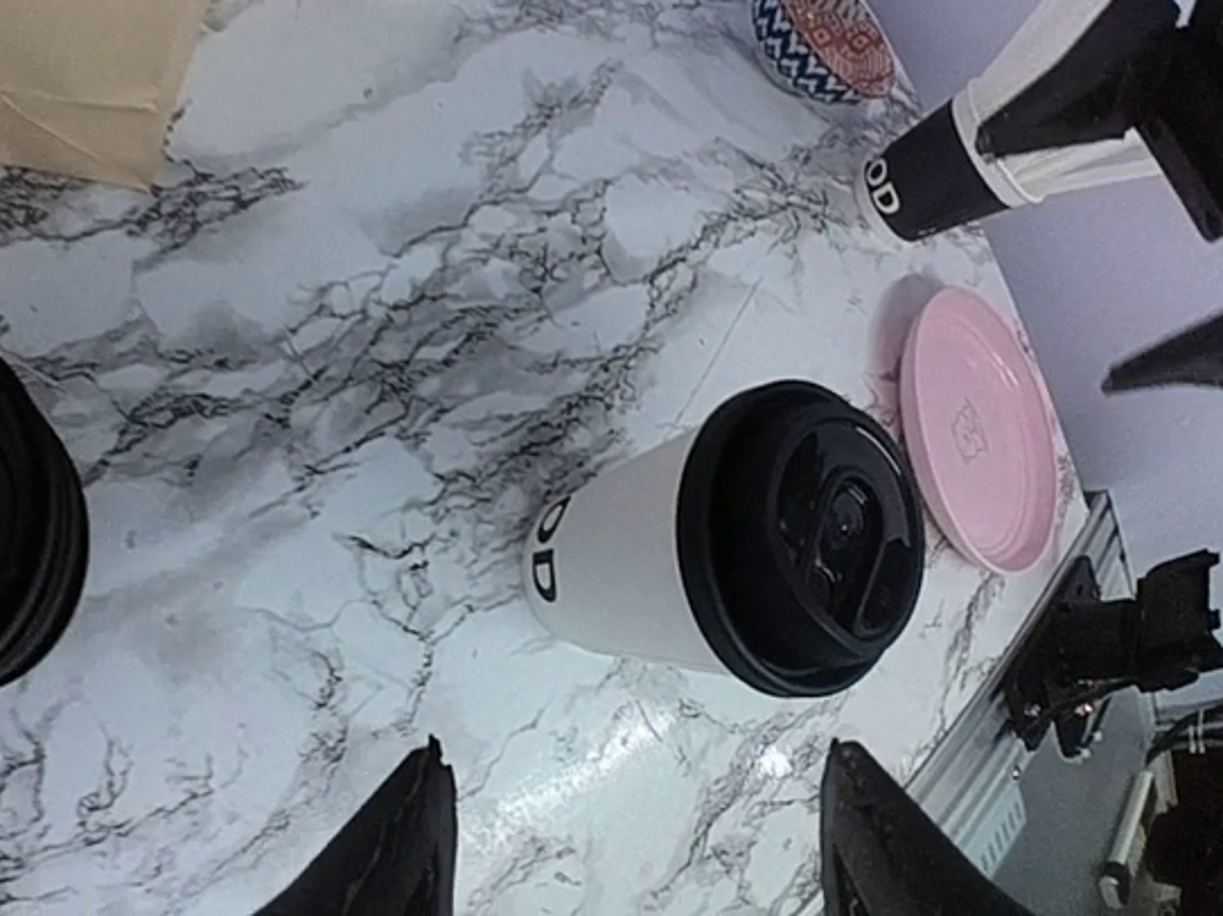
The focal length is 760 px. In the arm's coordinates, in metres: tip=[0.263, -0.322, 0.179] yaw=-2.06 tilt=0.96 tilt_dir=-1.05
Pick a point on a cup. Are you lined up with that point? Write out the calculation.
Cup: at (754, 549)
Where the gripper would land if it went straight down: (326, 696)
Gap right in the image ≈ 0.067 m
Gap up in the image ≈ 0.041 m
Image right, in the arm's axes = (cos(yaw), sin(yaw)) = (cos(-2.06), sin(-2.06)) = (-0.470, -0.883)
Image up, in the arm's axes = (-sin(yaw), cos(yaw)) = (0.883, -0.470)
Move = gap right · image right + gap up · image up = 0.067 · (-0.470, -0.883) + 0.041 · (0.883, -0.470) = (0.005, -0.078) m
Target = tip + move = (0.263, -0.322) + (0.005, -0.078) = (0.268, -0.400) m
Length of the move = √(0.005² + (-0.078)²) = 0.078 m
Lined up (within 0.02 m)? 0.078 ≥ 0.02, so no
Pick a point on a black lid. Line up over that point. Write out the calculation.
Black lid: at (799, 526)
Where the gripper would land if it went straight down: (326, 696)
Gap right in the image ≈ 0.081 m
Gap up in the image ≈ 0.048 m
Image right, in the arm's axes = (cos(yaw), sin(yaw)) = (cos(-2.06), sin(-2.06)) = (-0.470, -0.883)
Image up, in the arm's axes = (-sin(yaw), cos(yaw)) = (0.883, -0.470)
Move = gap right · image right + gap up · image up = 0.081 · (-0.470, -0.883) + 0.048 · (0.883, -0.470) = (0.004, -0.094) m
Target = tip + move = (0.263, -0.322) + (0.004, -0.094) = (0.267, -0.416) m
Length of the move = √(0.004² + (-0.094)²) = 0.094 m
Lined up before the move (within 0.02 m)? 0.094 ≥ 0.02, so no
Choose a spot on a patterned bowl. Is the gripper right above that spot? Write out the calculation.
Patterned bowl: at (824, 48)
Where the gripper would land if it went straight down: (326, 696)
Gap right in the image ≈ 0.233 m
Gap up in the image ≈ 0.355 m
Image right, in the arm's axes = (cos(yaw), sin(yaw)) = (cos(-2.06), sin(-2.06)) = (-0.470, -0.883)
Image up, in the arm's axes = (-sin(yaw), cos(yaw)) = (0.883, -0.470)
Move = gap right · image right + gap up · image up = 0.233 · (-0.470, -0.883) + 0.355 · (0.883, -0.470) = (0.204, -0.373) m
Target = tip + move = (0.263, -0.322) + (0.204, -0.373) = (0.467, -0.695) m
Length of the move = √(0.204² + (-0.373)²) = 0.425 m
Lined up (within 0.02 m)? 0.425 ≥ 0.02, so no
